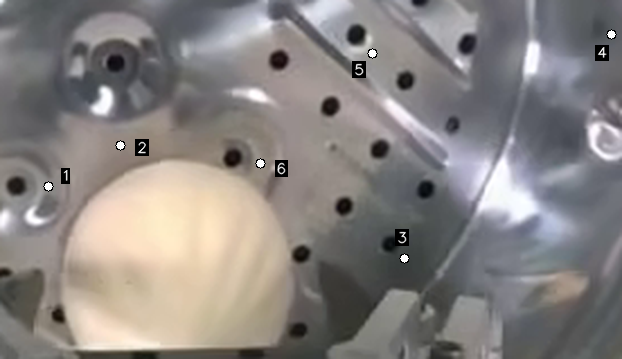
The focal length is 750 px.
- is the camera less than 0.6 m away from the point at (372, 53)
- Yes
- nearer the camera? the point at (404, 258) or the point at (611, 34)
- The point at (611, 34)
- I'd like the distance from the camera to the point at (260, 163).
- 0.26 m
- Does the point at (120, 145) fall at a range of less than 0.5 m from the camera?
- Yes
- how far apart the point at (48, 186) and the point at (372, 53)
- 0.12 m
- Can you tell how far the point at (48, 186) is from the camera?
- 0.25 m
